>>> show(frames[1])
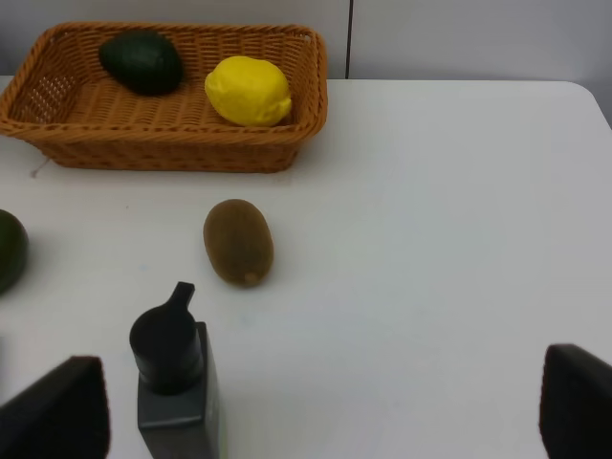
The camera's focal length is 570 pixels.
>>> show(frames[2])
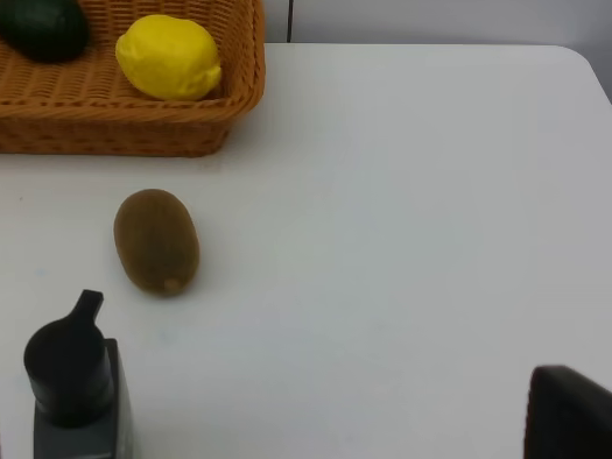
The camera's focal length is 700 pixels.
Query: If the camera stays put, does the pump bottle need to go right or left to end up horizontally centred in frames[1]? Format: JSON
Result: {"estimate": "right"}
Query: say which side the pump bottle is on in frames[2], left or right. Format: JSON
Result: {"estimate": "left"}
